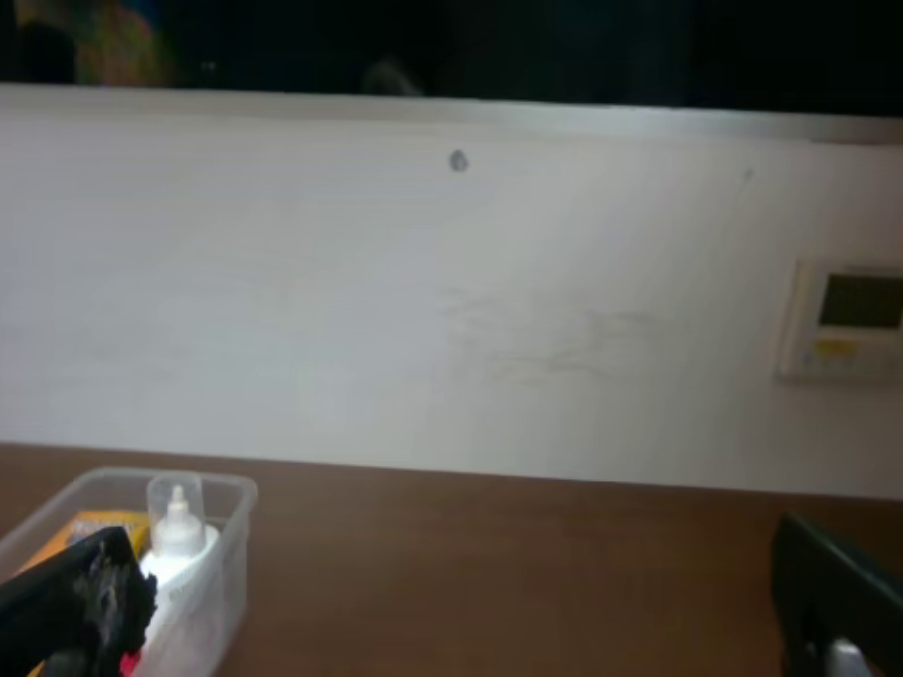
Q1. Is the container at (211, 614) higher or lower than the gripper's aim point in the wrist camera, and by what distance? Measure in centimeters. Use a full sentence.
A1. In the wrist camera image, the vertical offset of the container from the gripper's pointing line is 24.5 cm down.

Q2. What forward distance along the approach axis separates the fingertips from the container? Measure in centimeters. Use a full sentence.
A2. The along-axis distance from the fingertips to the container works out to 20.0 cm.

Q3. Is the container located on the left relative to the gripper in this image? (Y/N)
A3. Y

